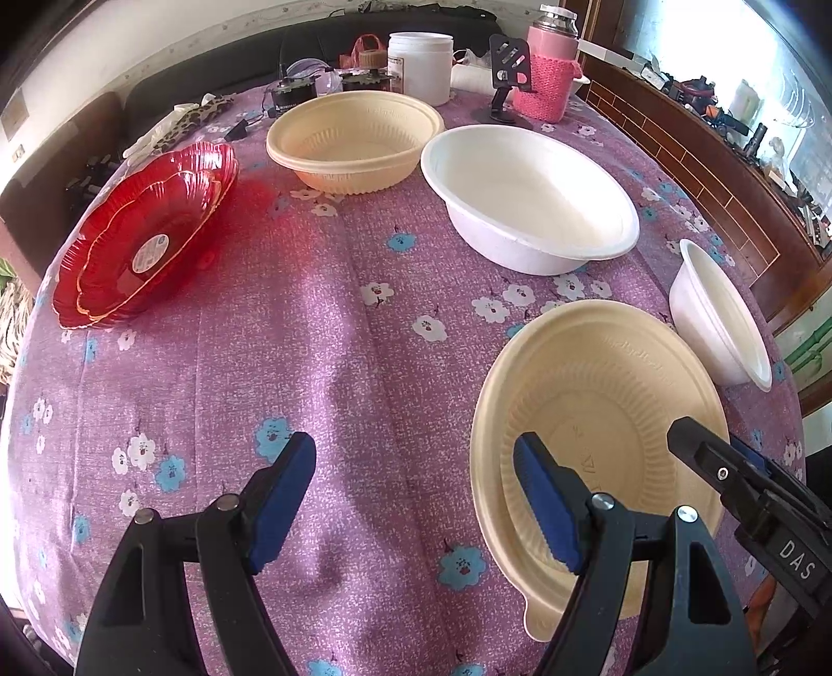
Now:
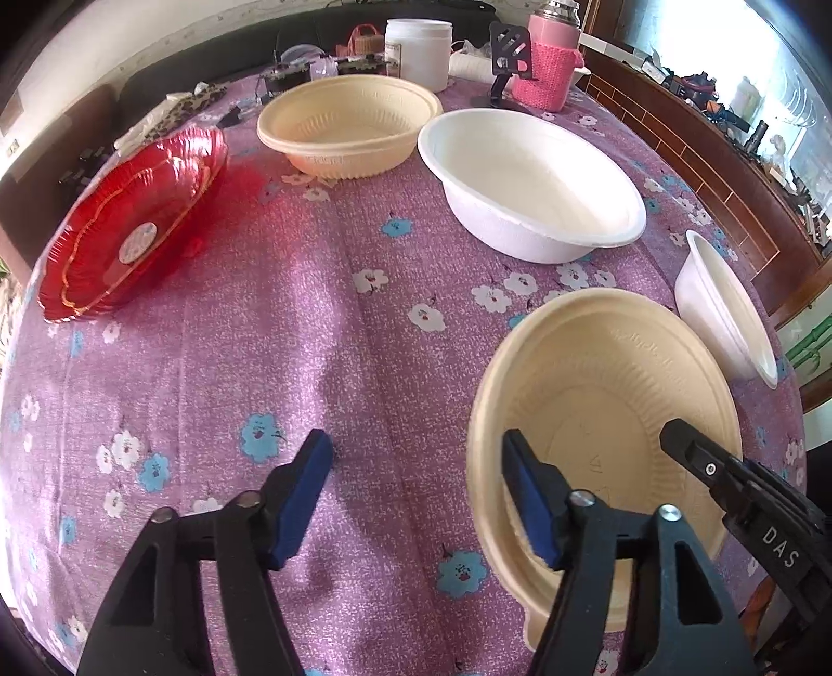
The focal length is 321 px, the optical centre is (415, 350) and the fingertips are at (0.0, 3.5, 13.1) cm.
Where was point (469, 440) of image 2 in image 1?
[470, 442]
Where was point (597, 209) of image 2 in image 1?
[593, 220]
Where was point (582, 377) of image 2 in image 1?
[577, 383]
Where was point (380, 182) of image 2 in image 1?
[386, 197]
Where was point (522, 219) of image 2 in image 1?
[518, 235]
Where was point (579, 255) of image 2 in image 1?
[575, 266]
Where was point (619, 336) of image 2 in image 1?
[612, 344]
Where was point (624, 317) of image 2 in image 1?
[616, 326]
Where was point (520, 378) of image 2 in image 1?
[518, 384]
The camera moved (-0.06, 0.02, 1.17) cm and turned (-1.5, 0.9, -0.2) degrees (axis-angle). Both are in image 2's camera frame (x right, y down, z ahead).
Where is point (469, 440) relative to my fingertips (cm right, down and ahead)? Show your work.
Match in image 1: (470, 442)
Lens distortion: small
With the camera's turn undone = (470, 442) rotated by (1.5, -0.9, 0.2) degrees = (464, 433)
Disparity in y = 433 - 440 = -7 px, too small to triangulate
Depth ≈ 9.8 cm
Right of the camera ≈ 1.7 cm
Down from the camera ≈ 2.9 cm
From the fingertips = (right, down, depth) - fingertips = (1.7, 2.9, 9.8) - (0.0, 3.5, 13.1) = (1.7, -0.6, -3.3) cm
Would closing now pinch that exact spot? maybe
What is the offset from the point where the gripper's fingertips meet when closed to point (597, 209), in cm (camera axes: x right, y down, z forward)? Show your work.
Match in image 1: (593, 220)
Lens distortion: too large to triangulate
Depth ≈ 18.9 cm
Right of the camera ≈ 13.3 cm
Down from the camera ≈ -10.3 cm
From the fingertips = (right, down, depth) - fingertips = (13.3, -10.3, 18.9) - (0.0, 3.5, 13.1) = (13.3, -13.8, 5.8) cm
Would closing now pinch that exact spot? no
